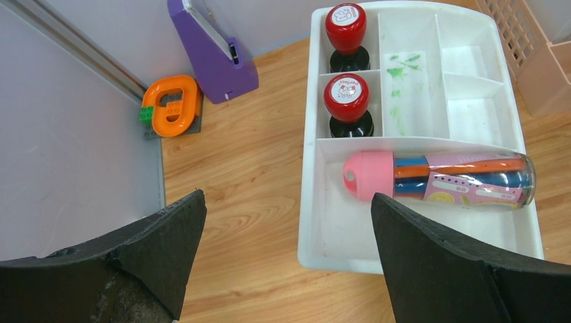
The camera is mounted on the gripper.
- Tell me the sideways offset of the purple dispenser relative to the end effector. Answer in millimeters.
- Left 123 mm
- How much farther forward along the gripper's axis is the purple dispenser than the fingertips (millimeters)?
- Approx. 387 mm
